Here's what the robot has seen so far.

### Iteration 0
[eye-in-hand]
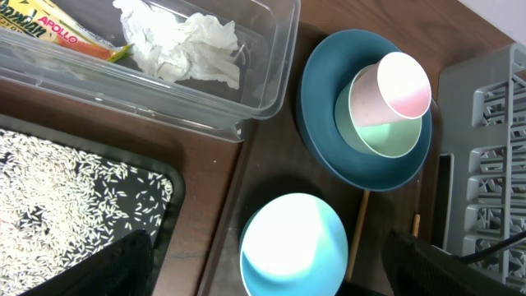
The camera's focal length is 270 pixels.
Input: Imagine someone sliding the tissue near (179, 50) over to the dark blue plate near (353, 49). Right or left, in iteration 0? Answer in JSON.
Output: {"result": "right"}

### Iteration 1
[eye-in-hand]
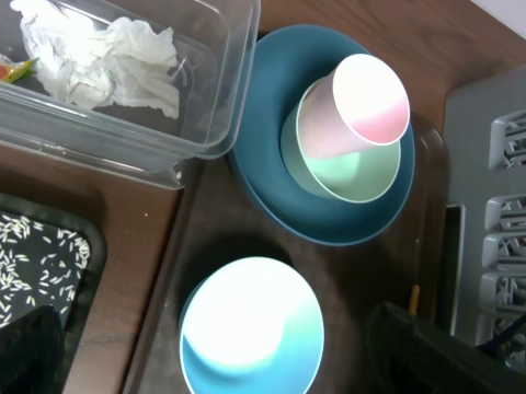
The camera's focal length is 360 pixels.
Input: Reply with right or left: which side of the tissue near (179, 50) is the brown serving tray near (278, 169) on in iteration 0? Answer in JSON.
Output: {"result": "right"}
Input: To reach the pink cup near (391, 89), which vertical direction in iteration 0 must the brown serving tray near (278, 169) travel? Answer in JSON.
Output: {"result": "up"}
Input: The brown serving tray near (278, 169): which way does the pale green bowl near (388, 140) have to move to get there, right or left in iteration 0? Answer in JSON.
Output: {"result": "left"}
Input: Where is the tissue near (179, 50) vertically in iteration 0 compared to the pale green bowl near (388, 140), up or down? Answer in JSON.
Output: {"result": "up"}
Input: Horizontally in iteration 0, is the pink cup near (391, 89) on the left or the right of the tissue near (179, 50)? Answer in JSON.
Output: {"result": "right"}
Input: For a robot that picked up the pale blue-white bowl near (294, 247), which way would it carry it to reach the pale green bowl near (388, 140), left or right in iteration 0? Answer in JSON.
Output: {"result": "right"}
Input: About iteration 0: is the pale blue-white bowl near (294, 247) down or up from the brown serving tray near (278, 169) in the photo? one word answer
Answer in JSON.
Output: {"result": "down"}
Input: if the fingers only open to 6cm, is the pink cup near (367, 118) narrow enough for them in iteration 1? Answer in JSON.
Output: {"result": false}
